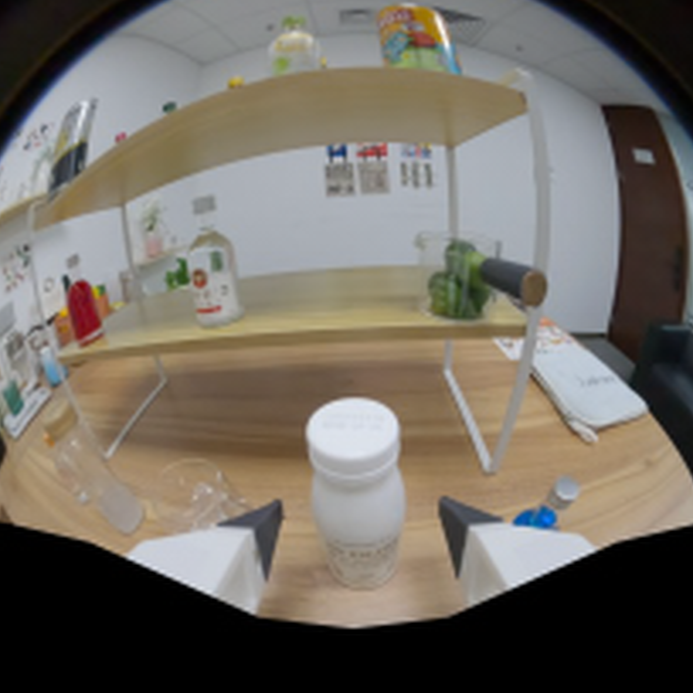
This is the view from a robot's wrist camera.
Tell me: the spot at pixel [297, 585] or the white bottle at [354, 494], which is nearer the camera? Tell me briefly. Answer: The white bottle at [354, 494] is nearer the lens.
Does the two-tier shelf at [297, 321] lie beyond 31 centimetres of the camera? Answer: No
Measure how far the two-tier shelf at [297, 321] and the white bottle at [354, 494] are from each other. I need it in cm. Tell me briefly. Answer: ~13.2 centimetres
Give me the depth of the spot at pixel [263, 168]. I need it in cm. Tell me briefly. Answer: I'd say 169.7 centimetres.
What's the distance to the spot at pixel [334, 147] from the camera position, in cm? Tell me briefly. Answer: I'd estimate 163.7 centimetres.
Given the spot at pixel [446, 354] and the spot at pixel [215, 293], return the one closer to the camera. Tell me briefly. Answer: The spot at pixel [215, 293], it seems.
